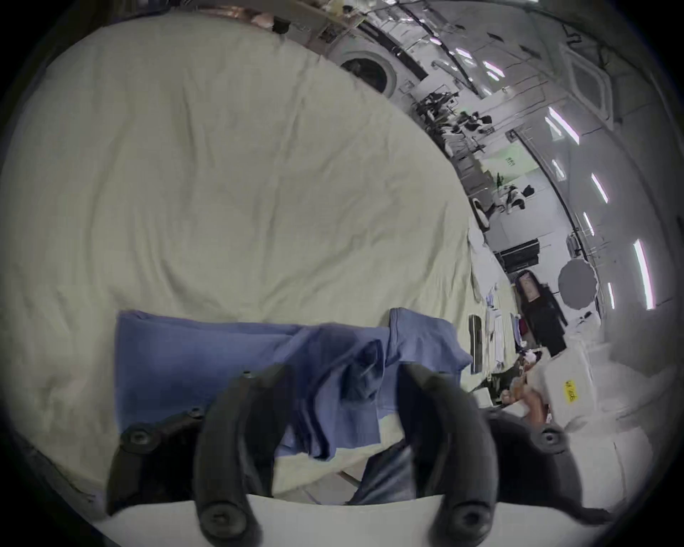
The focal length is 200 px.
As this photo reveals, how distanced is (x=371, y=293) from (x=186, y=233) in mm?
219

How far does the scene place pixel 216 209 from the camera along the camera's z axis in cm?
15.8

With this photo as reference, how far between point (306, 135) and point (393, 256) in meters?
0.233

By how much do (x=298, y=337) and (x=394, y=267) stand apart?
0.192 meters

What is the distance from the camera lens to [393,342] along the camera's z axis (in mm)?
239

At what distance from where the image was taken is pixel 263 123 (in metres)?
0.210

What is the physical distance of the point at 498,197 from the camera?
305.3 centimetres

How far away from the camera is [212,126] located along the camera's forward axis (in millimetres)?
162

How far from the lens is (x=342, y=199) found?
270 millimetres

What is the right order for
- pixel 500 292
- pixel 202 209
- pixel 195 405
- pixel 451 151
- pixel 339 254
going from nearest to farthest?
pixel 195 405 → pixel 202 209 → pixel 339 254 → pixel 500 292 → pixel 451 151

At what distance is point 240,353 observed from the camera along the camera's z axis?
0.457ft

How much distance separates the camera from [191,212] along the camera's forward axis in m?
0.141

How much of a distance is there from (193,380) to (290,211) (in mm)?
186

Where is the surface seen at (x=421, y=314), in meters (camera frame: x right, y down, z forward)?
(0.124, 0.064, 0.297)

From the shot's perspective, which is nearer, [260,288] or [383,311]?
[260,288]

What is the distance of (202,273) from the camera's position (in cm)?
14.1

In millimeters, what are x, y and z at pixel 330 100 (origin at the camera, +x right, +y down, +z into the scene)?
(-25, -382, 339)

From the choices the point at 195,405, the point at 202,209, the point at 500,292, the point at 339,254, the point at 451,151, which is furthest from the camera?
the point at 451,151

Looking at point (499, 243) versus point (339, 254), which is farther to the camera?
point (499, 243)

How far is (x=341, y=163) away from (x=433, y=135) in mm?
4378

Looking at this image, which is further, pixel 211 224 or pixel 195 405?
pixel 211 224

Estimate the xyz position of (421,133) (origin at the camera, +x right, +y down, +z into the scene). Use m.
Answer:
(0.384, -0.685, 0.781)

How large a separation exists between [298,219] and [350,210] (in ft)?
0.290
